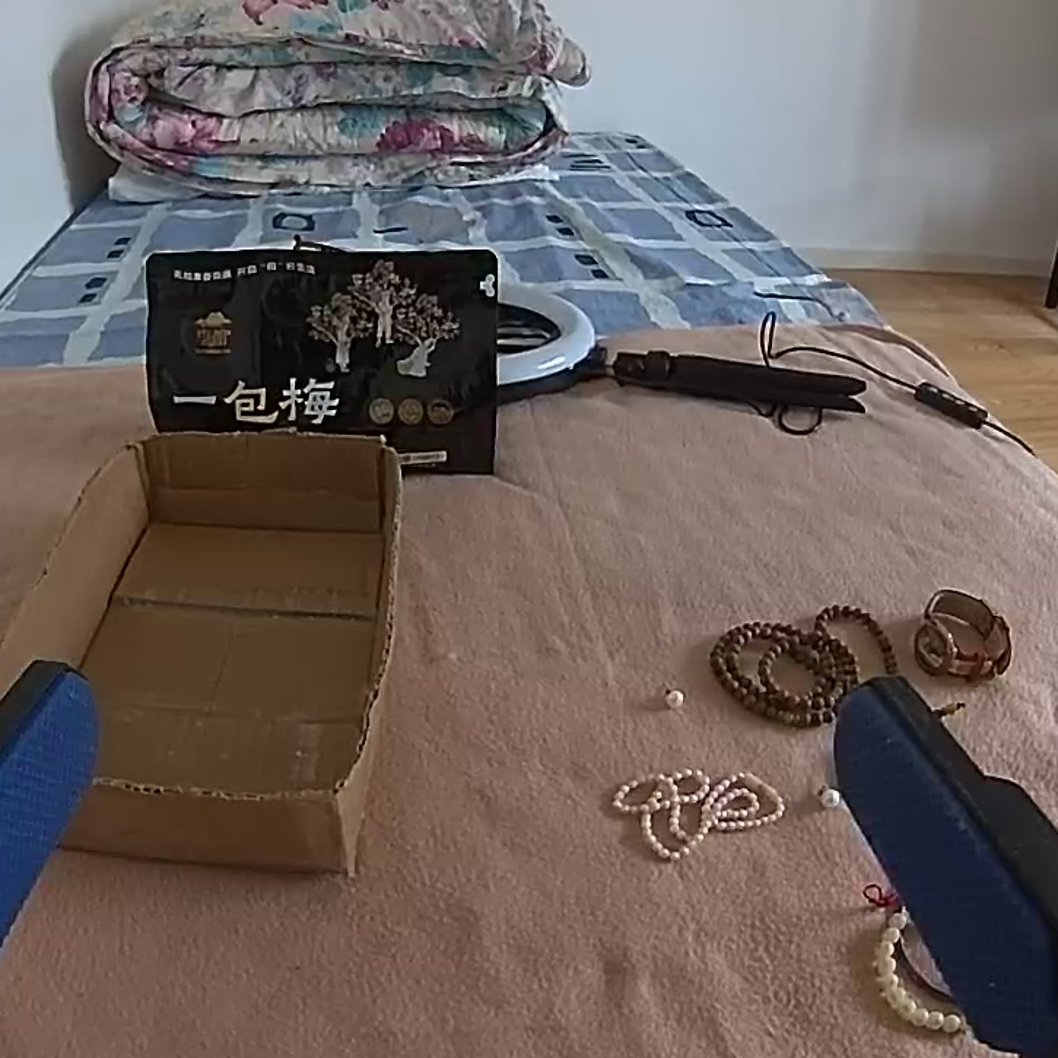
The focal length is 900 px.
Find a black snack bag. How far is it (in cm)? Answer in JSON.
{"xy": [253, 339], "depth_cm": 58.8}
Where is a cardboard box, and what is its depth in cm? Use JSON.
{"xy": [221, 577], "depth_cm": 50.5}
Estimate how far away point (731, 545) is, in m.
0.549
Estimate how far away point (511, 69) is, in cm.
125.5
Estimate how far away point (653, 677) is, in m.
0.446
